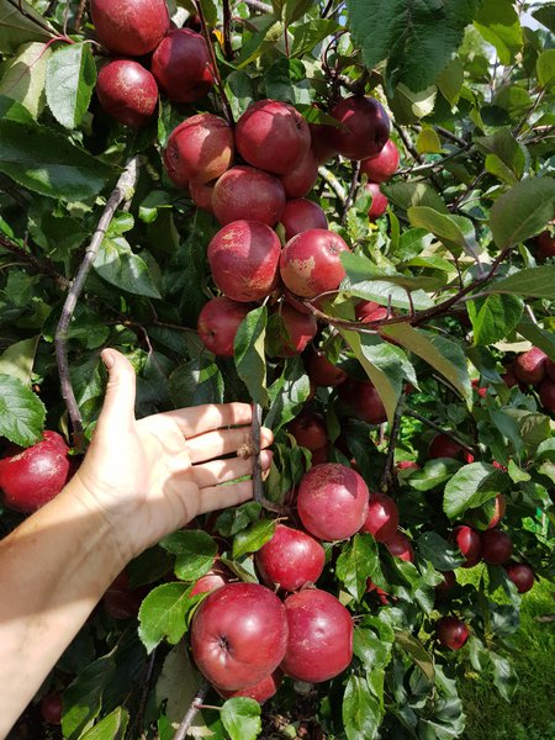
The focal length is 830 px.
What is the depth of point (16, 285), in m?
0.735
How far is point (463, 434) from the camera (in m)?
0.996
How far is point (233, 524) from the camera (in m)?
0.713
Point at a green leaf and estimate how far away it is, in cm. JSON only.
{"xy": [253, 354], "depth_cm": 64.6}
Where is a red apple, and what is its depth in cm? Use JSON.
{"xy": [239, 635], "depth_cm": 63.7}
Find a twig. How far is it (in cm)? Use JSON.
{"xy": [77, 290], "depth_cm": 68.5}
